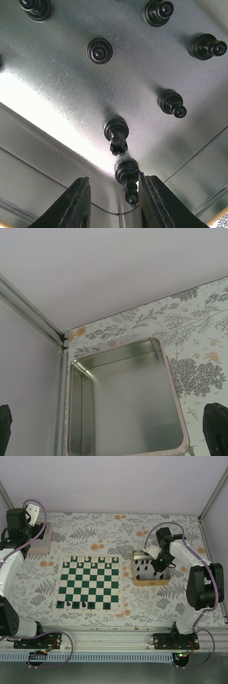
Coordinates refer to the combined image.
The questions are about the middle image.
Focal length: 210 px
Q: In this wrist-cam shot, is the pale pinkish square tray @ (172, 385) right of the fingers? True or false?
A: true
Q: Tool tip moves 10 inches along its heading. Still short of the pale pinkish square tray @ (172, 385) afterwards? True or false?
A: false
